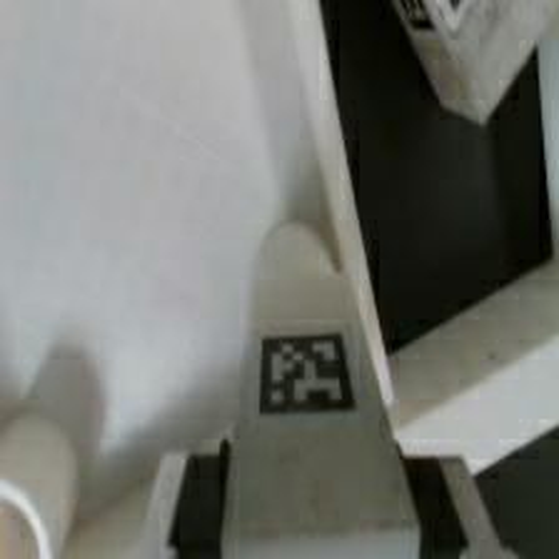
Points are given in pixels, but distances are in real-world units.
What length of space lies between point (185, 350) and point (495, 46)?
121mm

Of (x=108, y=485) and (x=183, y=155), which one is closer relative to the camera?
(x=183, y=155)

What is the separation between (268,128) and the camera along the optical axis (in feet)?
0.467

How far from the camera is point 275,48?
138 mm

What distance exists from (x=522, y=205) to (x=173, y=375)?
0.142 metres

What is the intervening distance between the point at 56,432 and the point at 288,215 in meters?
0.105

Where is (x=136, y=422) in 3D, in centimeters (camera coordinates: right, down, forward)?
(-6.0, 3.4, 16.1)

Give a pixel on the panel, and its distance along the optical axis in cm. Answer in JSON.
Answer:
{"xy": [126, 200], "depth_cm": 14.5}

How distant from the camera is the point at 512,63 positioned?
0.114 metres

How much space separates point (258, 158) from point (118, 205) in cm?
5.2

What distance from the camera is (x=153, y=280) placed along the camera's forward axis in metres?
0.151

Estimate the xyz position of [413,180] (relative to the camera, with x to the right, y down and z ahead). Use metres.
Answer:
(0.049, -0.020, 0.151)

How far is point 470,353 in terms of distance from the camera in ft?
0.472

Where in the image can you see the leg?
(308,350)

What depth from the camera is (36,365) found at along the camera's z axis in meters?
0.155

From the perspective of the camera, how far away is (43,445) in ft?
0.502

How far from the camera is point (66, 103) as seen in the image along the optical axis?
0.138 m
